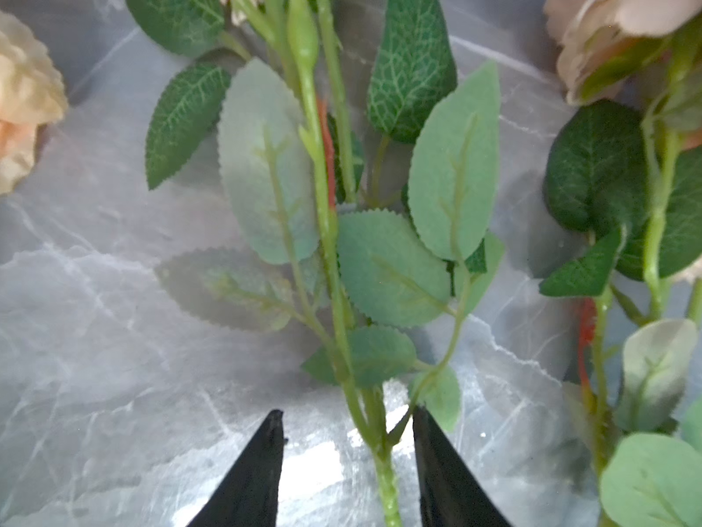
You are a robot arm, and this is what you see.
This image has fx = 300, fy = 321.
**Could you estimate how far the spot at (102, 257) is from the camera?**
10.1 centimetres from the camera.

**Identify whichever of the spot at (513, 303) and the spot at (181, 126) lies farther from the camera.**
The spot at (513, 303) sits farther back.

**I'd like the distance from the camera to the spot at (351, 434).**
It's about 11.6 centimetres away.

